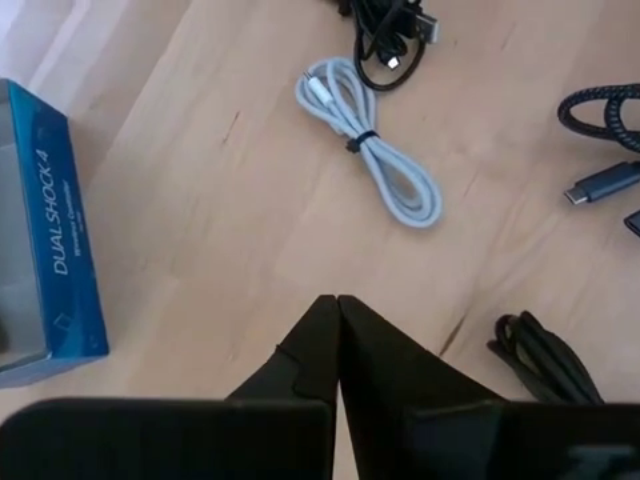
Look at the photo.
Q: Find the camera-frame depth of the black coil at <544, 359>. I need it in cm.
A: Close to 19.7 centimetres.
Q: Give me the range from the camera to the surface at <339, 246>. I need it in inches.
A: 9.7 inches.
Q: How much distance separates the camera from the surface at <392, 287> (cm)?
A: The surface at <392, 287> sits about 23.6 centimetres away.
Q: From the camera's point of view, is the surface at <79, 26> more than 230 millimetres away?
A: yes
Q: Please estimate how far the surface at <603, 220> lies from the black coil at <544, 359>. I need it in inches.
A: I'd say 3.2 inches.
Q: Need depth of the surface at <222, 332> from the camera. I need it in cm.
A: Looks like 24.7 centimetres.
